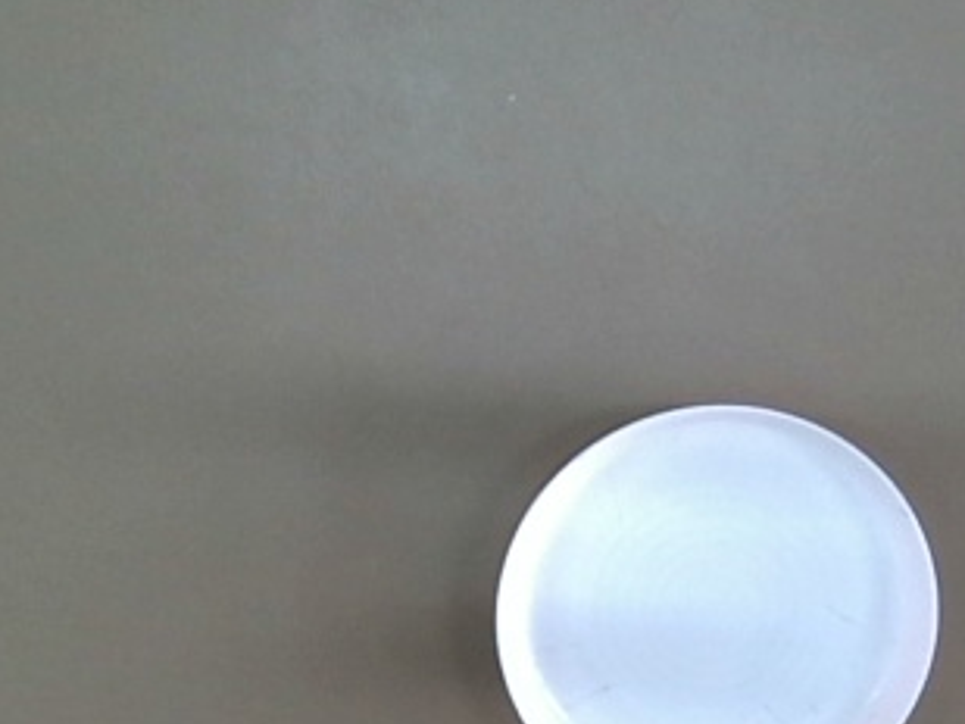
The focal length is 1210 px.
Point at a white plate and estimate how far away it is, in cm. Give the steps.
Pixel: (719, 585)
Opposite edges: (498, 616), (935, 616)
Apparent size = 935 - 498 = 437 px
Real size ~ 18.6 cm
Distance from the camera = focal length * real size / apparent size = 1210 * 18.6 / 437 = 51.5 cm
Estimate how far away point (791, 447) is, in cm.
50.0
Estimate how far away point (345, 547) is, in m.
0.524
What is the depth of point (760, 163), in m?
0.485
